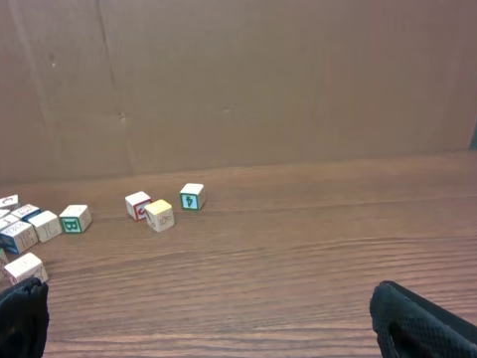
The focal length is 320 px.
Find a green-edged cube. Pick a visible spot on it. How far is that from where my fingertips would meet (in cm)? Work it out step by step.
Where the fingertips would meet: pixel (217, 296), depth: about 9.5 cm
Green-edged cube: pixel (193, 192), depth: about 49.0 cm
Ahead = object depth - fingertip depth = 49.0 - 9.5 = 39.5 cm
Right of the fingertips: about -3.7 cm
Down from the fingertips: about -1.2 cm
Straight-line distance = sqrt(ahead^2 + right^2 + down^2) = sqrt(39.5^2 + (-3.7)^2 + (-1.2)^2) = 39.7 cm
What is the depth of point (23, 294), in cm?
8.3
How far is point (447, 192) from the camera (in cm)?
48.9
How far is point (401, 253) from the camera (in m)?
0.375
